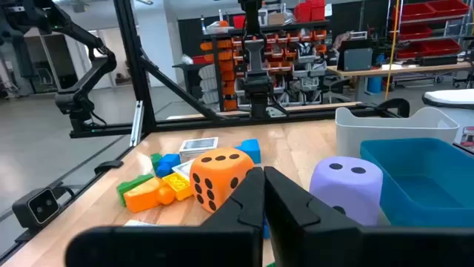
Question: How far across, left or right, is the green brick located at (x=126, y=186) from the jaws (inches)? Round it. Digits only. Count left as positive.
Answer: 8

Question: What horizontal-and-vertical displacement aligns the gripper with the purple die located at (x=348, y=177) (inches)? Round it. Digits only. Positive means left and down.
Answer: -5, 4

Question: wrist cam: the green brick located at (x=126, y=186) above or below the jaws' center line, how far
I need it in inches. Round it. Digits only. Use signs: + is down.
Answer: 7

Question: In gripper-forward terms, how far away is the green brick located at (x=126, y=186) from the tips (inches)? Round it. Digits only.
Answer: 10

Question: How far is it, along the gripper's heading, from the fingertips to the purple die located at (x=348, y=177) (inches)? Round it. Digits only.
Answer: 6

